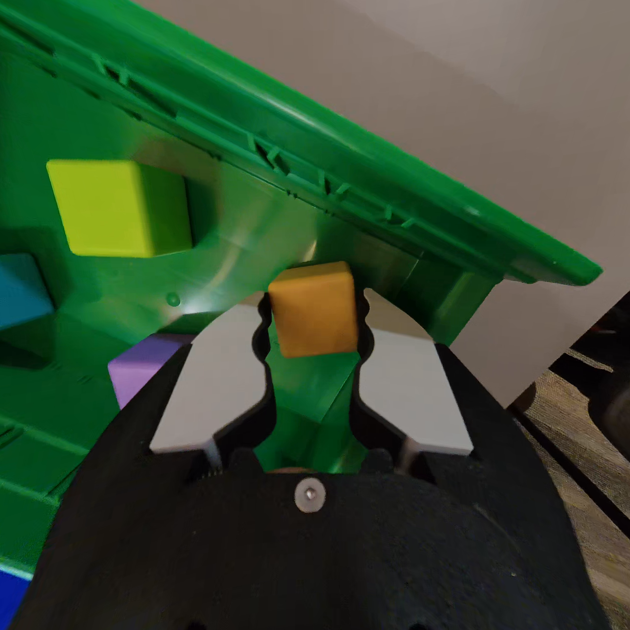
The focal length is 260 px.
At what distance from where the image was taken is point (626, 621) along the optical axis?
1.447 meters

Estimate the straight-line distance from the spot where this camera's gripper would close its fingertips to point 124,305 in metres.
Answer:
0.134

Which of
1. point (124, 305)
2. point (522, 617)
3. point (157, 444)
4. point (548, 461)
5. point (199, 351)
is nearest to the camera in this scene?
point (522, 617)

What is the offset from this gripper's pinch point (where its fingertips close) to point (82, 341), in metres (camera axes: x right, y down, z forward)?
(-0.169, 0.029, 0.049)

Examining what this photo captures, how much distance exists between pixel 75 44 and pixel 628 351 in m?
0.460

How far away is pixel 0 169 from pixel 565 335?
362mm

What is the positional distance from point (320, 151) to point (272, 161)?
0.027 m

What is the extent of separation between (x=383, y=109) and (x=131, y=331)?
8.26 inches

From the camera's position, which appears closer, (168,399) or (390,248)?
(168,399)

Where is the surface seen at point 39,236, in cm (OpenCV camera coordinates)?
(-17.7, -5.0, 16.9)

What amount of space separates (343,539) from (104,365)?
224 millimetres

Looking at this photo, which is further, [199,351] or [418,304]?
[418,304]

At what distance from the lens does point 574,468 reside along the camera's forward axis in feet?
2.138

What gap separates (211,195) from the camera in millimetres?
154

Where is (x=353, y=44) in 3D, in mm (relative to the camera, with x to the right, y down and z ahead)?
(19, -132, 129)

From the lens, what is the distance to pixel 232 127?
7.7 cm

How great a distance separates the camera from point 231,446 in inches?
2.59

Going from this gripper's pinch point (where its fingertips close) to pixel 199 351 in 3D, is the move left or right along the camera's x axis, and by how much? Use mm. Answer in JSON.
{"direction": "left", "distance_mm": 38}

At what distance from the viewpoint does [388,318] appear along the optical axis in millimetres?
106

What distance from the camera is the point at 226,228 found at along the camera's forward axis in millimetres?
160

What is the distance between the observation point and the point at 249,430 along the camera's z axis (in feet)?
0.230

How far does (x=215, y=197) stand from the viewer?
0.155 m

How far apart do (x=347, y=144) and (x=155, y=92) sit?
0.215 ft

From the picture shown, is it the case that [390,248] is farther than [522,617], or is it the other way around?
[390,248]

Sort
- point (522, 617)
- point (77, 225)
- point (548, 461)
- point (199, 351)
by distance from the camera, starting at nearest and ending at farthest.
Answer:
point (522, 617)
point (199, 351)
point (77, 225)
point (548, 461)

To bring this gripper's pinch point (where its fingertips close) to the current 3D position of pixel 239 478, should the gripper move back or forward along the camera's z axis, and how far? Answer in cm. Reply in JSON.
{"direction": "back", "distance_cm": 9.2}

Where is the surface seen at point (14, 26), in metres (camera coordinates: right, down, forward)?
(-0.094, -0.090, 0.082)
